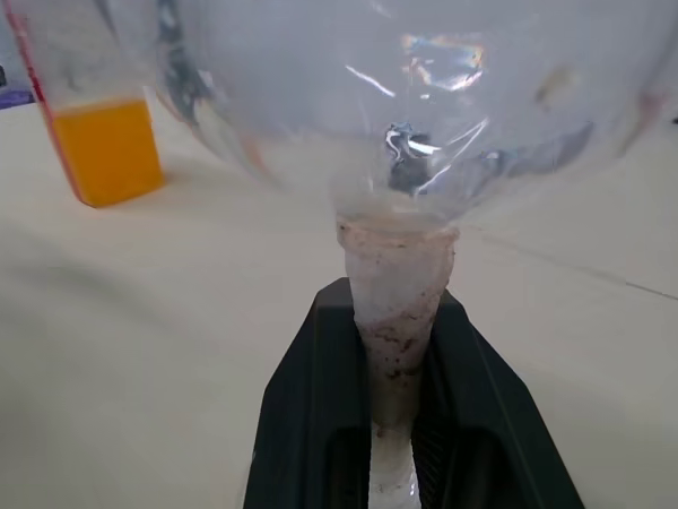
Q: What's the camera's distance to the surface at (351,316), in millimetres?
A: approximately 71 millimetres
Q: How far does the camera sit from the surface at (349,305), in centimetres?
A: approximately 7.3 centimetres
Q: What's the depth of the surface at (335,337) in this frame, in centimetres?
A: approximately 6.7 centimetres
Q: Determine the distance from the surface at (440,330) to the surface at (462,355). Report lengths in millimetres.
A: approximately 5 millimetres
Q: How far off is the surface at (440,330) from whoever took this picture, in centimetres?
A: approximately 7.0 centimetres
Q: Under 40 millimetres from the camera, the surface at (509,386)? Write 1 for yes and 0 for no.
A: 0
